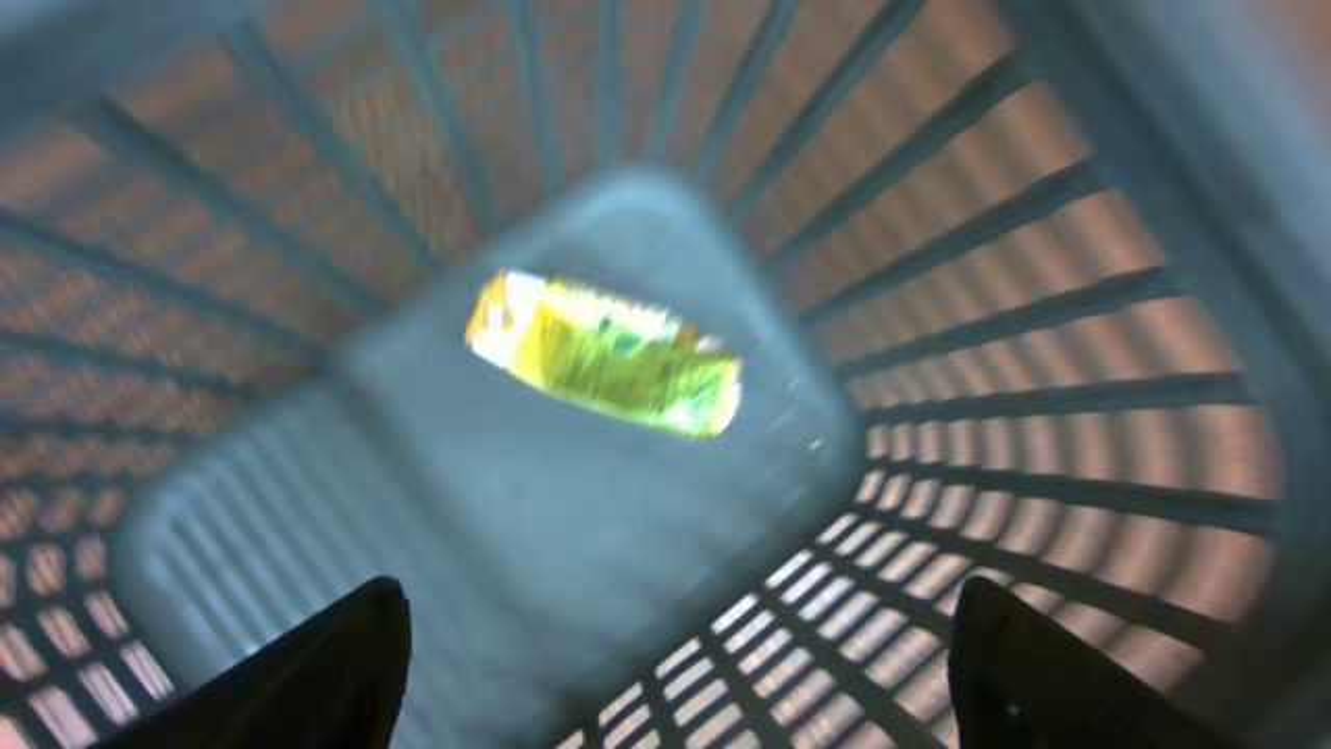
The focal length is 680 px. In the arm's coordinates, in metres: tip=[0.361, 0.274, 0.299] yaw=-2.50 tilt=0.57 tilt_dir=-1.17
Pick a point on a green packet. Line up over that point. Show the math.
Green packet: pixel (604, 350)
Where the gripper would land: (586, 483)
Offset right in the picture ≈ 0.008 m
Offset up in the picture ≈ 0.073 m
Picture right, in the arm's axes = (cos(yaw), sin(yaw)) = (cos(-2.50), sin(-2.50)) = (-0.801, -0.598)
Picture up, in the arm's axes = (-sin(yaw), cos(yaw)) = (0.598, -0.801)
Move = offset right × picture right + offset up × picture up = 0.008 × (-0.801, -0.598) + 0.073 × (0.598, -0.801) = (0.037, -0.063) m
Goal = tip + move = (0.361, 0.274) + (0.037, -0.063) = (0.398, 0.211) m
Length of the move = √(0.037² + (-0.063)²) = 0.073 m
Already lined up (within 0.02 m)? 0.073 ≥ 0.02, so no
